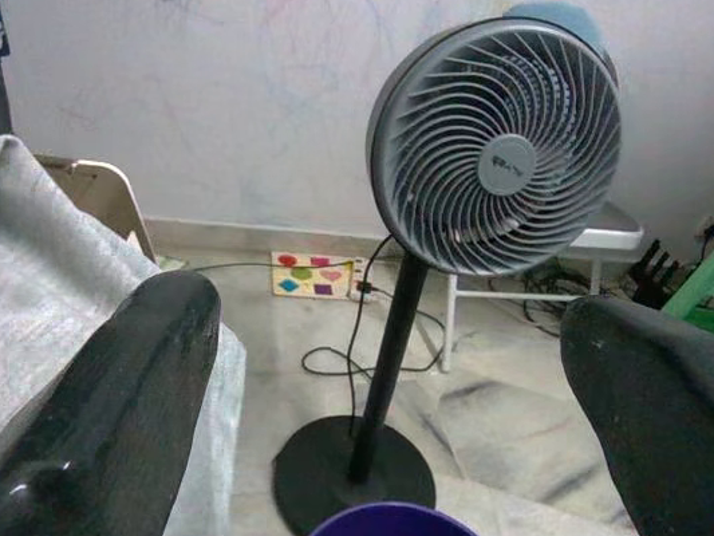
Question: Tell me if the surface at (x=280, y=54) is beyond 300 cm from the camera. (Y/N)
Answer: N.

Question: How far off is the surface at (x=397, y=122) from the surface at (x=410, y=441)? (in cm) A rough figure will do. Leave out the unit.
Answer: 72

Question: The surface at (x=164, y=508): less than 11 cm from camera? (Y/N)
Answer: Y.

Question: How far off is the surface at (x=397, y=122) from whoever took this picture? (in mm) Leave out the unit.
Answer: 499

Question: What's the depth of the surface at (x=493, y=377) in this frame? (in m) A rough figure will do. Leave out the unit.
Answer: 1.24

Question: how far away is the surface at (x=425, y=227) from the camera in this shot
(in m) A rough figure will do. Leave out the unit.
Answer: 0.55

